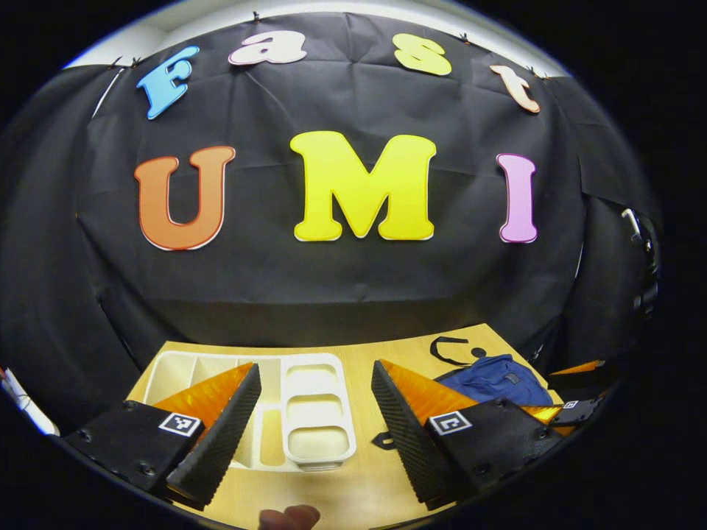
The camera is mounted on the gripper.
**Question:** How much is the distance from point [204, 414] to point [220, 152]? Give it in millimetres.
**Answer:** 544 mm

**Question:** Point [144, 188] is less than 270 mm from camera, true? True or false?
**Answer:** false

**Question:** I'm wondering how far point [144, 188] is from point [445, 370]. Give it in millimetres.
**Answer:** 937 mm

